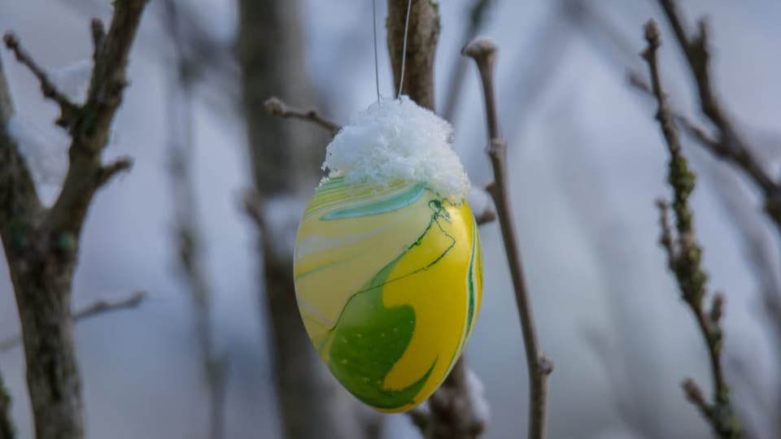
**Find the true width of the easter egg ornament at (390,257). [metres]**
0.040

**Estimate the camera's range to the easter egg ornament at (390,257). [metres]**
0.282

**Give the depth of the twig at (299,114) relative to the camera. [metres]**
0.318

